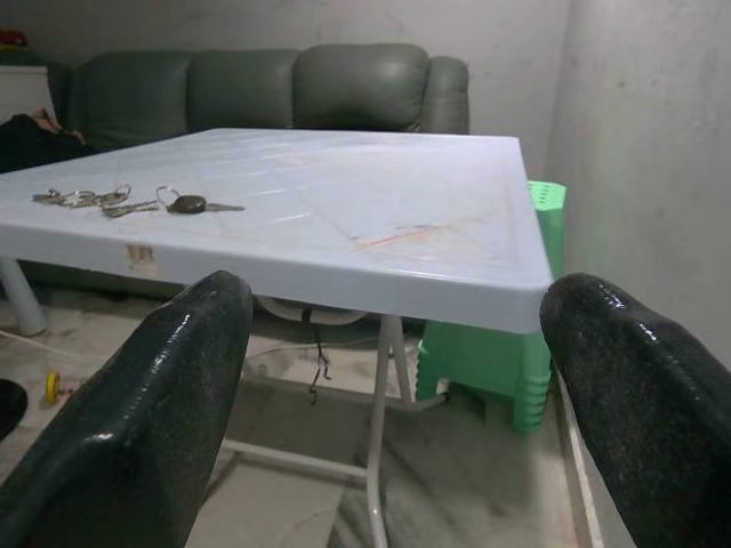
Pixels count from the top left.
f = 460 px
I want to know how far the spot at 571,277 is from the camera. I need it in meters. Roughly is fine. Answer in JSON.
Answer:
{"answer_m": 0.10}
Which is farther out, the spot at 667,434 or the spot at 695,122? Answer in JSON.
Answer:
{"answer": "spot at 695,122"}
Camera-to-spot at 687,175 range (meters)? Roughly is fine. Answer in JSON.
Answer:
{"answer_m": 0.66}
